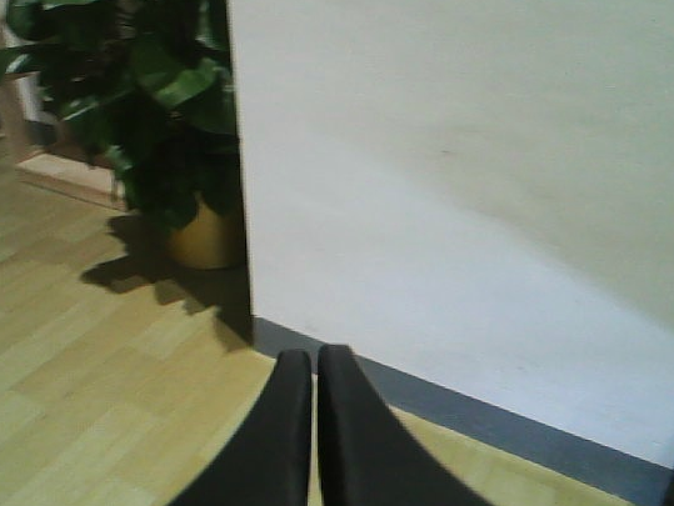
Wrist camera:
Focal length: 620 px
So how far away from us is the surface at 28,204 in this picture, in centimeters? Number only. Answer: 223.3
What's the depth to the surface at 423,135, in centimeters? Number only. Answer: 105.2
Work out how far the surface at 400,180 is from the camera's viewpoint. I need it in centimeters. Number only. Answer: 111.5
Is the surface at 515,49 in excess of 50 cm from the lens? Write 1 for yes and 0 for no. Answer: 1
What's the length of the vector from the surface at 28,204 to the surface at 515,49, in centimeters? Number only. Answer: 191.7
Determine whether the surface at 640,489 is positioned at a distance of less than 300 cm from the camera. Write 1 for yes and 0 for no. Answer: 1
